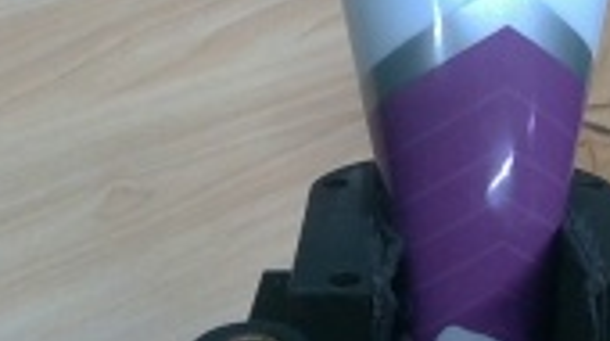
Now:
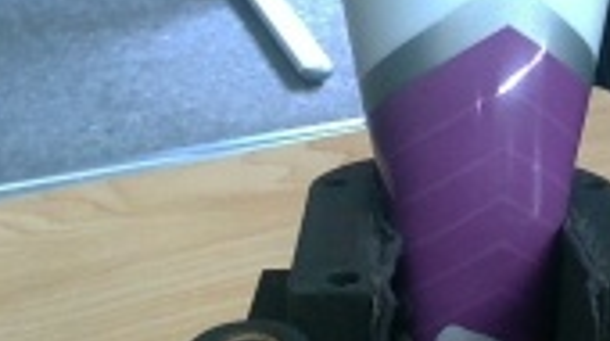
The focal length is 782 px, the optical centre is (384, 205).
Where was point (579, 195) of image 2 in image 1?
on the gripper
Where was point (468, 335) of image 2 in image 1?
moved
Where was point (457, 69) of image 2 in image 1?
moved
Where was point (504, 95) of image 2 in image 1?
moved
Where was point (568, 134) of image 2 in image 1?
on the gripper
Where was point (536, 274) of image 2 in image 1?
on the gripper
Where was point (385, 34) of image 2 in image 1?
moved
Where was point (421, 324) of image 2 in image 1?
on the gripper
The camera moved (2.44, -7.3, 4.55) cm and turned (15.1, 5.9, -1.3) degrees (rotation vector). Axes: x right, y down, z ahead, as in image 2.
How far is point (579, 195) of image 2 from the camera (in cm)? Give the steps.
Match in image 1: it moves with the camera, so can't triangulate
Depth ≈ 9.7 cm
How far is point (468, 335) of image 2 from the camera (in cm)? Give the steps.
Match in image 1: it moved, so can't triangulate
Depth ≈ 8.9 cm
